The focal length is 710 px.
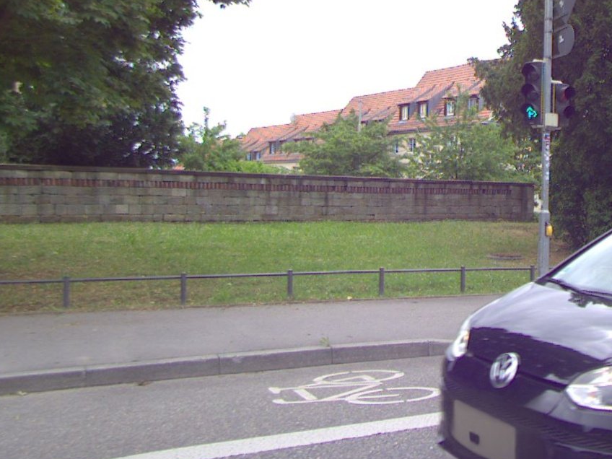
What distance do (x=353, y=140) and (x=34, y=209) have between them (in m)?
20.1

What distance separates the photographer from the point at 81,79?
8.26 m

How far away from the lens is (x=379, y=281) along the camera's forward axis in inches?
383

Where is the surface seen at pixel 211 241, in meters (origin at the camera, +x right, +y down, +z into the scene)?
(-1.68, 0.19, 13.65)

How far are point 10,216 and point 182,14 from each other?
613cm

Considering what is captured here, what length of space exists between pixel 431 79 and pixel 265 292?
193 feet

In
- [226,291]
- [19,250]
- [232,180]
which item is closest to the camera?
[226,291]

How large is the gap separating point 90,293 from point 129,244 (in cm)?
451

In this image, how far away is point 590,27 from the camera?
11.8 metres

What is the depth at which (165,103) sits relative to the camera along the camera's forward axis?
1813cm

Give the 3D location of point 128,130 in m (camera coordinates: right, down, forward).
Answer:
(-4.13, -2.30, 17.89)

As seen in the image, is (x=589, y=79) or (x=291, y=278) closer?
(x=291, y=278)

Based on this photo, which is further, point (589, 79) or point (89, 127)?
point (89, 127)

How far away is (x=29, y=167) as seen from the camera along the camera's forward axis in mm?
17219

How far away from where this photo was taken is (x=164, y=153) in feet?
65.9

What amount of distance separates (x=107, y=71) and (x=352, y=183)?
1153cm

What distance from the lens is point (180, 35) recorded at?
37.2ft

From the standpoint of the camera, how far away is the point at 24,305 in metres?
7.84

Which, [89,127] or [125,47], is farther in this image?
[89,127]

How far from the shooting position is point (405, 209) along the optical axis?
21.2 metres

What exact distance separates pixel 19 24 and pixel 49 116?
7.08 m

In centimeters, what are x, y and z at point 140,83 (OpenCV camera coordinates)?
(-228, -200, 1058)

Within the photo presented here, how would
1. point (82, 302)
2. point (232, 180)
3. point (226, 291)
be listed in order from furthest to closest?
point (232, 180), point (226, 291), point (82, 302)
